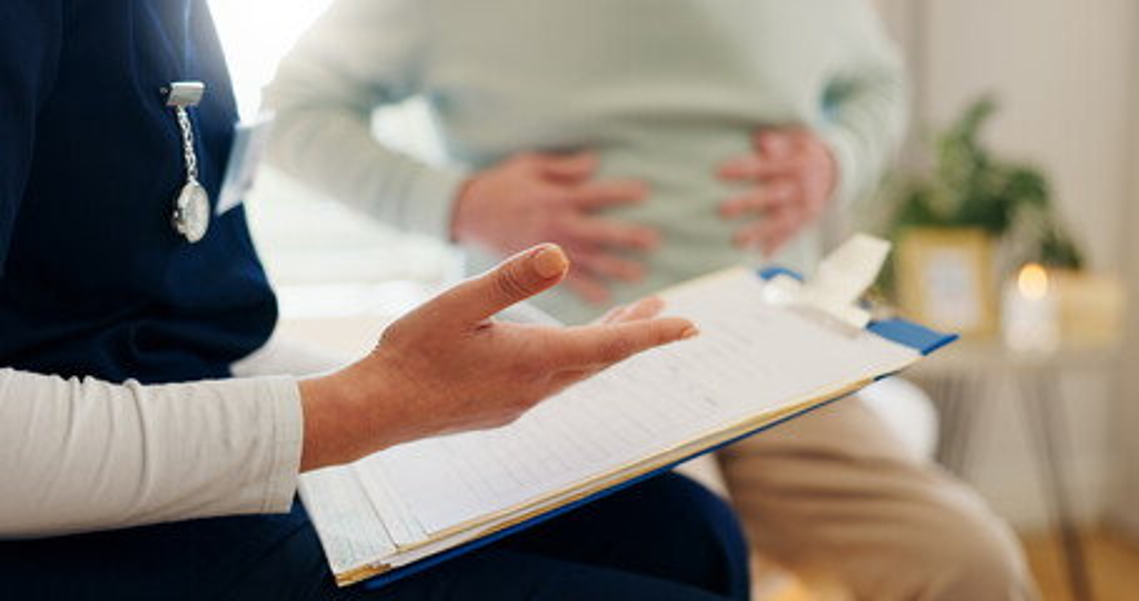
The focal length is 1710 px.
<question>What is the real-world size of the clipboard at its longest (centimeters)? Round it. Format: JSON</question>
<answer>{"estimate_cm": 30}</answer>
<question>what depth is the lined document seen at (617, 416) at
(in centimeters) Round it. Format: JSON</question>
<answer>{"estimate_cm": 84}</answer>
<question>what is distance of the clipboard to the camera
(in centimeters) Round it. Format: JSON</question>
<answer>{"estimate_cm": 78}</answer>
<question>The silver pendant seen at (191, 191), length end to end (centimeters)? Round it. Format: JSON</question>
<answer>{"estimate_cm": 7}</answer>
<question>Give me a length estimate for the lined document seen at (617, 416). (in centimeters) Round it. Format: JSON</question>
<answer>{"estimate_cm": 30}</answer>
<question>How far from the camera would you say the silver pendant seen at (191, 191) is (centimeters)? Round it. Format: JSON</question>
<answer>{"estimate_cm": 79}</answer>
